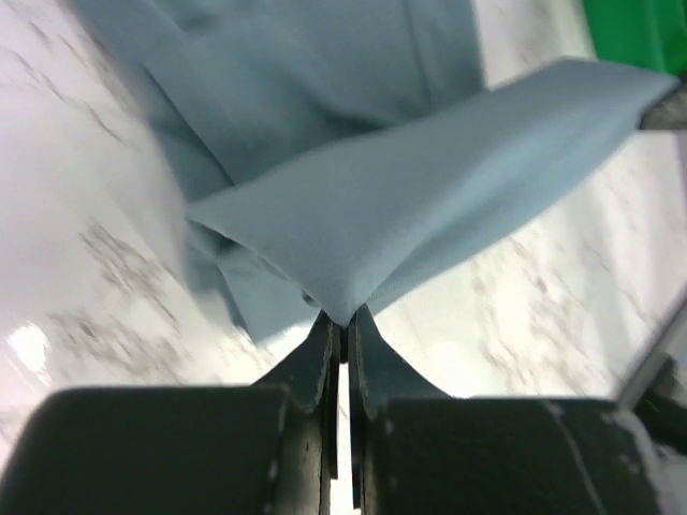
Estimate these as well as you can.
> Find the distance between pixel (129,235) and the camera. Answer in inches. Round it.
approx. 9 inches
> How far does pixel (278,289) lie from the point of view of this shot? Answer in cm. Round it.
approx. 27 centimetres
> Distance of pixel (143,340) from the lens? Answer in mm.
approx. 237 millimetres
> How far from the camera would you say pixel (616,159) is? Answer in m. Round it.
approx. 0.50 metres
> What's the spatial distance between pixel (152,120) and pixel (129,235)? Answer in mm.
approx. 64 millimetres
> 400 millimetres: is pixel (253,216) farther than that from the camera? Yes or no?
no
